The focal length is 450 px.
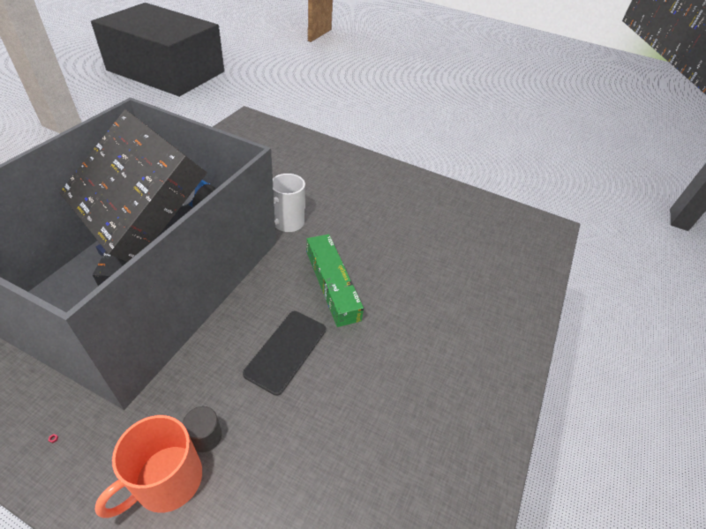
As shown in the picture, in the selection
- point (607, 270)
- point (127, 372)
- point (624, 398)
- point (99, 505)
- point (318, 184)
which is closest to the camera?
point (99, 505)

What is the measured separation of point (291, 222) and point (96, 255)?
0.367 m

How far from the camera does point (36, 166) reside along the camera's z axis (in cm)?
69.3

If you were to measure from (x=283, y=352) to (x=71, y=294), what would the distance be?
1.269 ft

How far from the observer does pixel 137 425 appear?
53.4cm

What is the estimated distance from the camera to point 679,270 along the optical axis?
205.1cm

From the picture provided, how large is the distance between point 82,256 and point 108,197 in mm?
225

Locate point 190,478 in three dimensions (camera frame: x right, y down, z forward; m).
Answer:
(-0.198, 0.260, 0.543)

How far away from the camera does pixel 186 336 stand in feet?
2.361

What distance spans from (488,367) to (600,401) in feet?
3.527

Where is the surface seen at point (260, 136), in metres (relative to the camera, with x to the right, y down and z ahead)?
(-0.240, -0.334, 1.160)

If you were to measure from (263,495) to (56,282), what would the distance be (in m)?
0.525

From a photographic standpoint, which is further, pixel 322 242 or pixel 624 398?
pixel 624 398

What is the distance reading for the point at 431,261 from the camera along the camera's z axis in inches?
35.46

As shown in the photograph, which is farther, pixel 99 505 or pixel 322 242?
pixel 322 242

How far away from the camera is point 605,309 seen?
184.9cm

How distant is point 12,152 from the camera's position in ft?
7.293

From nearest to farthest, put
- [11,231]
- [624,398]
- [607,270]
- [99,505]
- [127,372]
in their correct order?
[99,505]
[127,372]
[11,231]
[624,398]
[607,270]

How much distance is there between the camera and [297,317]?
2.518 ft

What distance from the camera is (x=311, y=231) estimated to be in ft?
3.052

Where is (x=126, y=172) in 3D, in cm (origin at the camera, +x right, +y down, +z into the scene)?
(-34.0, -13.8, 67.0)

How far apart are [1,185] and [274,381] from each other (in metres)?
0.494

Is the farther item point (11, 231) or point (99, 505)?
point (11, 231)
